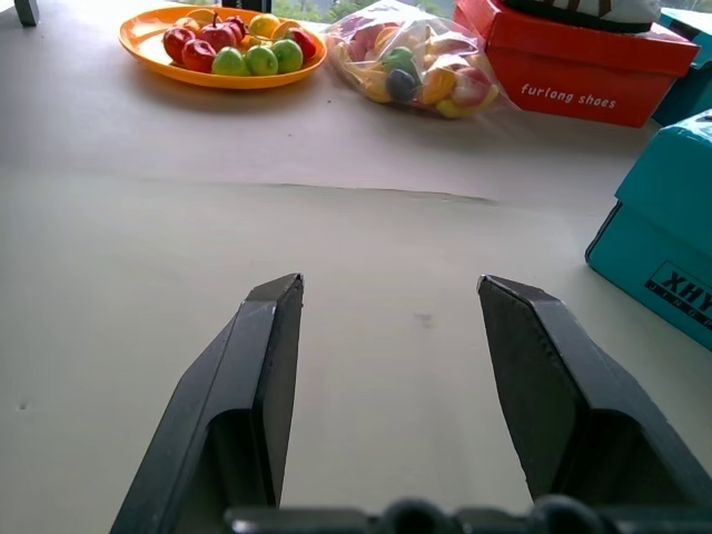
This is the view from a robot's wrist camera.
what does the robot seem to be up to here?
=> its open gripper is over an empty part of the table, so it may be about to pick something up, but the exact task isn't clear.
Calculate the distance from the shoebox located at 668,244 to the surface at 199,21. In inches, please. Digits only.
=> 16.7
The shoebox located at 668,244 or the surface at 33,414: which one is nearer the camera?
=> surface at 33,414
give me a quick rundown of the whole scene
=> two black gripper jaws reach over a pale, mostly empty tabletop. along the far side there's an orange plate of small colorful fruit, a clear plastic bag with more fruit-like pieces, and a red shoebox with part of a shoe on top. teal boxes sit over on the right.
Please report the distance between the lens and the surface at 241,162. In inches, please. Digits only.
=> 11.7
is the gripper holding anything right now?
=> no, there's nothing between its jaws.
